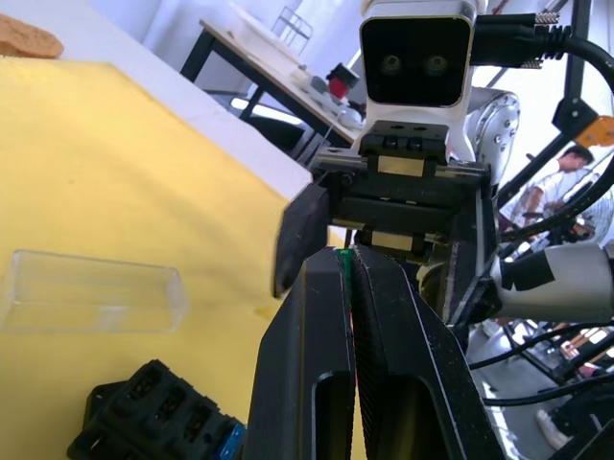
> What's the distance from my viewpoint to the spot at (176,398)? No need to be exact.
7in
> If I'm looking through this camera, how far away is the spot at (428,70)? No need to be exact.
6in
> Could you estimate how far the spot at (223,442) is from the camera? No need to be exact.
7in
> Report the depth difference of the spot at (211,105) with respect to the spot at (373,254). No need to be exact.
25in
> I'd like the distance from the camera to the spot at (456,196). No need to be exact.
6in
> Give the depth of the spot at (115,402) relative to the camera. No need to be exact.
6in
